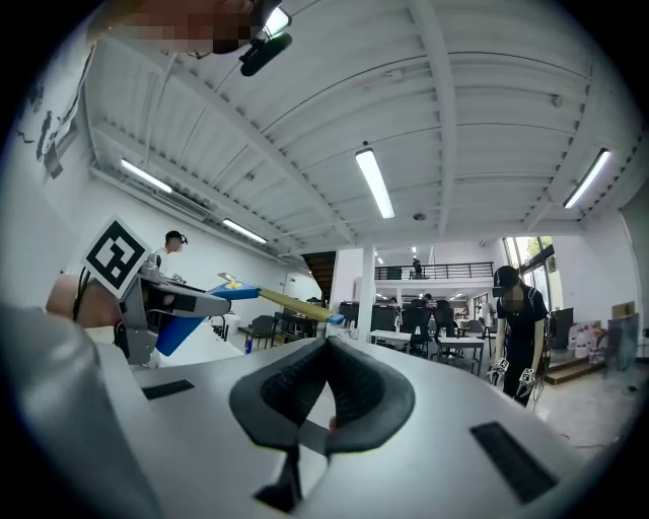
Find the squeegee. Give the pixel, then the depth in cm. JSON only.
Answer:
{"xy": [240, 295], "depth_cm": 23.5}

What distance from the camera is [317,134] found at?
1530 mm

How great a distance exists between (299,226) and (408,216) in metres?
2.536

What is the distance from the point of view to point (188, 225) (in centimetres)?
322.5

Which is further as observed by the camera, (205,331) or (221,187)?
(221,187)

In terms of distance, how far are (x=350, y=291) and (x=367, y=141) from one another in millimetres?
4016

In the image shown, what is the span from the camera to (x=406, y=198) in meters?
2.345

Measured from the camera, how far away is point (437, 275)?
706.8cm

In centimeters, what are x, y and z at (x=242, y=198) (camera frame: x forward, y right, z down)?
(285.1, -177.9, -132.1)

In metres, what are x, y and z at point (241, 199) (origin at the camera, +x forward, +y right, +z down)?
(2.873, -1.816, -1.310)

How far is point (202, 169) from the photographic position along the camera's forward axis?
80.69 inches

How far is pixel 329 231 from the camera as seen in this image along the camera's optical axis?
3882 millimetres

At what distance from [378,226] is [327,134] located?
229.8 cm

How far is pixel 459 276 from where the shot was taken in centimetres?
649.9

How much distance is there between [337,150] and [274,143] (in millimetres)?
839

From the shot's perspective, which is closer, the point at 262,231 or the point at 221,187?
the point at 221,187

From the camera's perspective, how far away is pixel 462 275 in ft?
21.045
